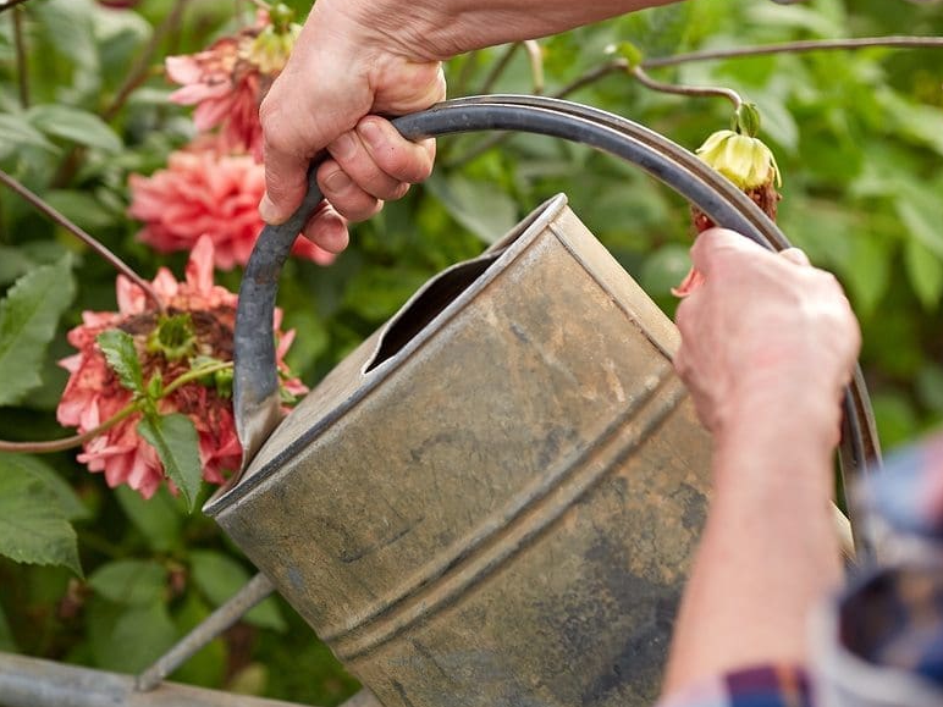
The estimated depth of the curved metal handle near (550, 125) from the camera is 85 cm.
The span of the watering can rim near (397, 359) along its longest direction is 20 cm.
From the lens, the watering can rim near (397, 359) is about 85 cm away.
